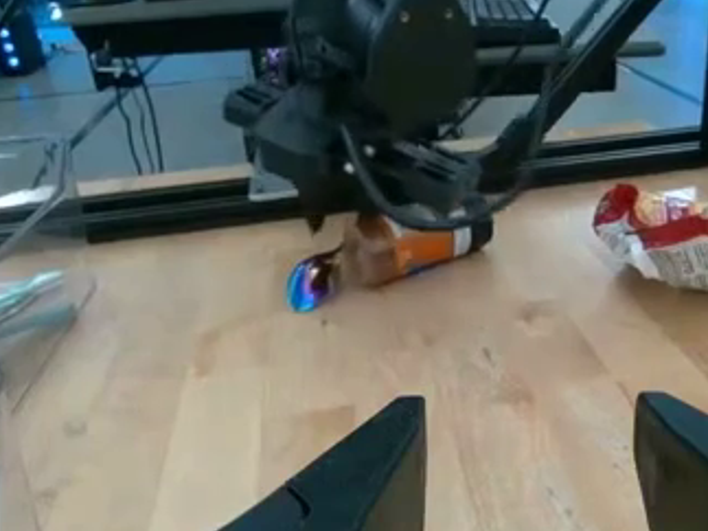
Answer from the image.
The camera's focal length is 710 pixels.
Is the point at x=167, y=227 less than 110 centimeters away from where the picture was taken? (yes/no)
Yes
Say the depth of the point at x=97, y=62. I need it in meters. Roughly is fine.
~1.05 meters
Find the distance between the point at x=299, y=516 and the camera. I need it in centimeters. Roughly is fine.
~7 centimeters
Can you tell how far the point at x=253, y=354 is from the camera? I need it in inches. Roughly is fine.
~17 inches
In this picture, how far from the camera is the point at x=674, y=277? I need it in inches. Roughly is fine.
~16 inches
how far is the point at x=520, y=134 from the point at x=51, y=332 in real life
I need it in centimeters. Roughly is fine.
~40 centimeters
